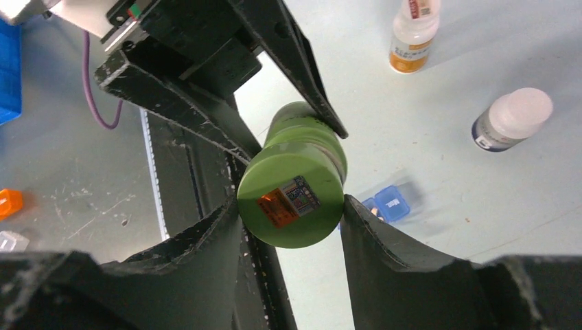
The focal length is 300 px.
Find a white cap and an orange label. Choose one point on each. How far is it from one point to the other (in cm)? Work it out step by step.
White cap: at (522, 109), depth ~ 28.3 cm
Orange label: at (277, 209), depth ~ 13.6 cm
Offset in the image plane ~ 24.2 cm
Depth offset = 28.3 - 13.6 = 14.7 cm
Straight-line distance = sqrt(offset in the image plane**2 + depth offset**2) = sqrt(24.2**2 + 14.7**2) = 28.3 cm
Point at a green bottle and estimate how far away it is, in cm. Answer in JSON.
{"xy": [289, 195], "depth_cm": 13.3}
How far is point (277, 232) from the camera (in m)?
0.141
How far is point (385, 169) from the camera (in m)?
0.386
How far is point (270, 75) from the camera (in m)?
0.454
